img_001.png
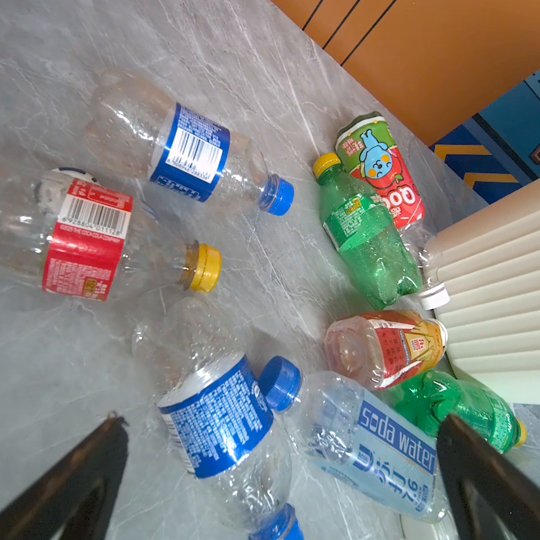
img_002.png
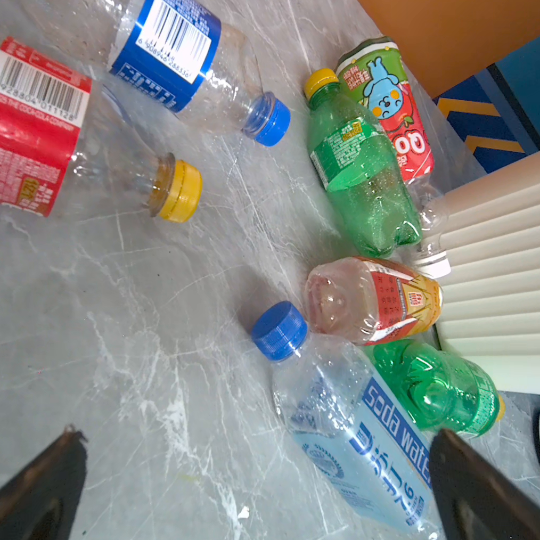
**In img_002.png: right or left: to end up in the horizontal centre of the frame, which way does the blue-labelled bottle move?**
right

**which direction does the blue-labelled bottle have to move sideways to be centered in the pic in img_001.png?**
right

